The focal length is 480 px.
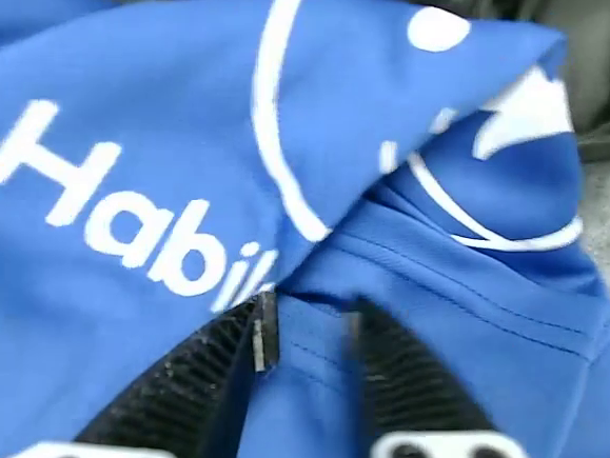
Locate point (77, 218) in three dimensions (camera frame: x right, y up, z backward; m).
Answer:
(-0.057, 0.003, -0.119)

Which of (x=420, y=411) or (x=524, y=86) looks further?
(x=524, y=86)

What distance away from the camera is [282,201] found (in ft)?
0.390

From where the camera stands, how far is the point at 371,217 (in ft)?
0.416

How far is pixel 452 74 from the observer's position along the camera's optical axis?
0.352 ft

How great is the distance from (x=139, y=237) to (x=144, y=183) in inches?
0.55

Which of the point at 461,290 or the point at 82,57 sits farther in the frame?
the point at 461,290

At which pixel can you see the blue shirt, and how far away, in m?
[182,171], 0.118 m

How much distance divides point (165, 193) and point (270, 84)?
3.7 centimetres

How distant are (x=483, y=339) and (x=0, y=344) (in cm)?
12.6

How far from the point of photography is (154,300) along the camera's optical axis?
0.409 ft

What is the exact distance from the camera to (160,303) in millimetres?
125

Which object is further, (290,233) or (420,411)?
(290,233)

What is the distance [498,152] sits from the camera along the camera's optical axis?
0.388 feet

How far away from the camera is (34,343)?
121mm

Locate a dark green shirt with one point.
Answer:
(592, 55)

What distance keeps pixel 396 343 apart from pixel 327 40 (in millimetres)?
69

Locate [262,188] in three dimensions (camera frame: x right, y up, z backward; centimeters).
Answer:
(-1.1, 1.0, -11.9)

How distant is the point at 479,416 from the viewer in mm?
86
